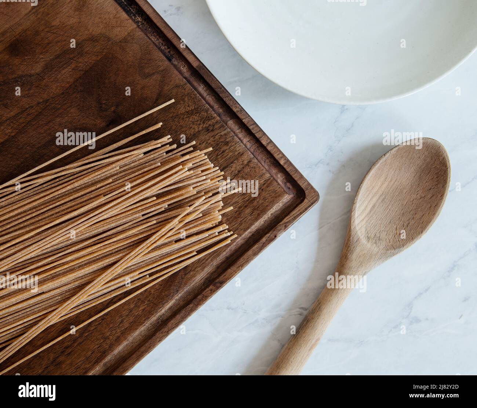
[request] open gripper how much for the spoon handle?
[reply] A grasp on the spoon handle requires a jaw opening of about 17 mm.
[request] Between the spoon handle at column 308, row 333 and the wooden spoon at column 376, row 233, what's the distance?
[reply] The vector from the spoon handle at column 308, row 333 to the wooden spoon at column 376, row 233 has a length of 84 mm.
